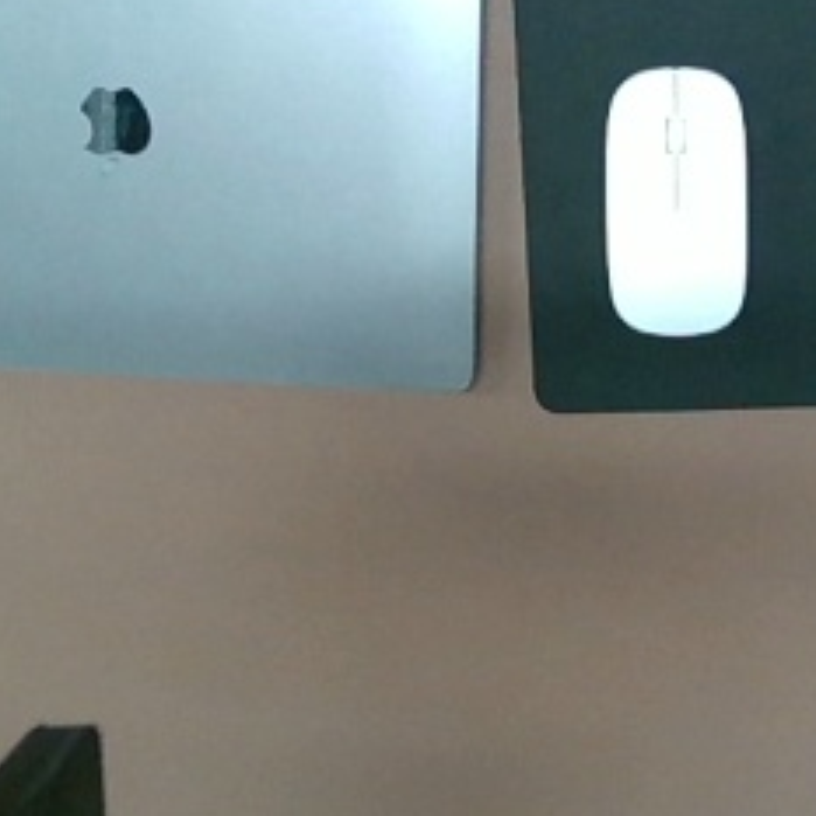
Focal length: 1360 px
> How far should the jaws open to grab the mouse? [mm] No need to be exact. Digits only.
59
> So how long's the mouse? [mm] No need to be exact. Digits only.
115
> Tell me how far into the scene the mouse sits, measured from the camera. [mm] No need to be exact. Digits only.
577
